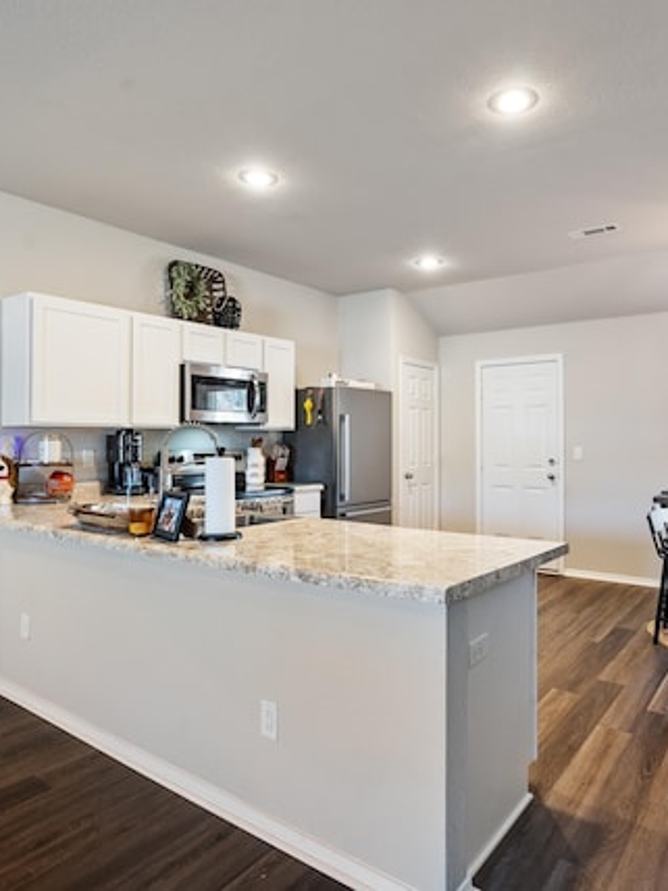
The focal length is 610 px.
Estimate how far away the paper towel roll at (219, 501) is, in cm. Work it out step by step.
Edge pixels: (219, 455), (219, 537)
Real span ~ 28.7 cm
Span in pixels = 537 - 455 = 82 px
Distance from the camera = focal length * real span / span in pixels = 610 * 28.7 / 82 = 213.5 cm
